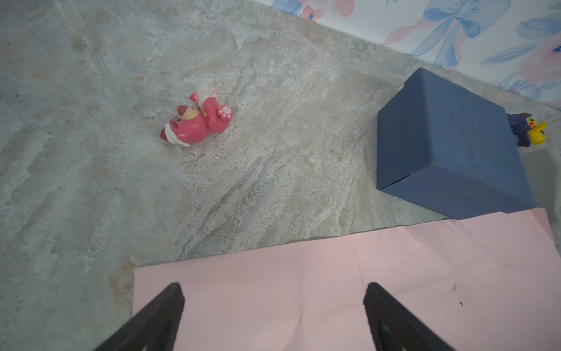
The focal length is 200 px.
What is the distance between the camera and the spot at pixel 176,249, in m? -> 0.171 m
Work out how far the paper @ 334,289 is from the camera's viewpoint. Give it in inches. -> 7.6 in
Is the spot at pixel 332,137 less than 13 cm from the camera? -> no
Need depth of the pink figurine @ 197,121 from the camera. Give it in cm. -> 18.3 cm
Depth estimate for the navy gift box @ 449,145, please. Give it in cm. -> 20.1 cm
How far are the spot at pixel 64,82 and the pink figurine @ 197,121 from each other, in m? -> 0.144 m
